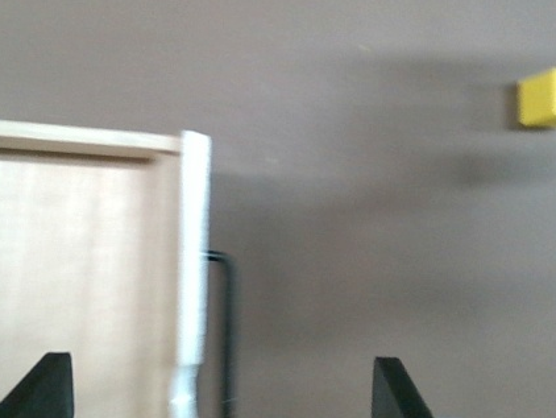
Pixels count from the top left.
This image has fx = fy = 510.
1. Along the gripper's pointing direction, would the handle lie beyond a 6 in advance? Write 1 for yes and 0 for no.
1
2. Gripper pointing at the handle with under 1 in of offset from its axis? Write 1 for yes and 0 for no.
0
